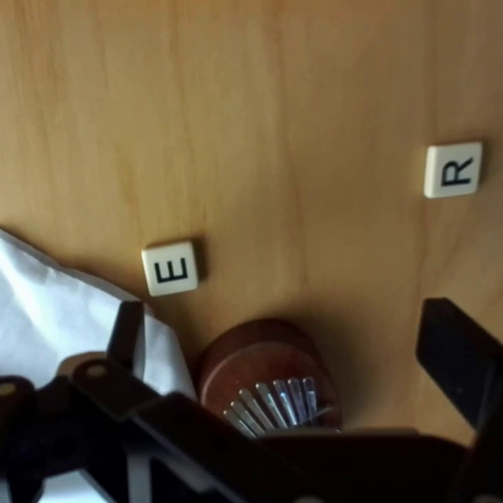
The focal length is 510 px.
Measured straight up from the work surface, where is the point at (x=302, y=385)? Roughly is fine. Around 2 cm
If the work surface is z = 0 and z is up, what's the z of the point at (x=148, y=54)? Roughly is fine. Around 0 cm
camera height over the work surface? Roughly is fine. Around 18 cm
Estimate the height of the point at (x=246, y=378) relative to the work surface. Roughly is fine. Around 2 cm
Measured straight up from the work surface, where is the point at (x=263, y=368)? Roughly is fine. Around 2 cm
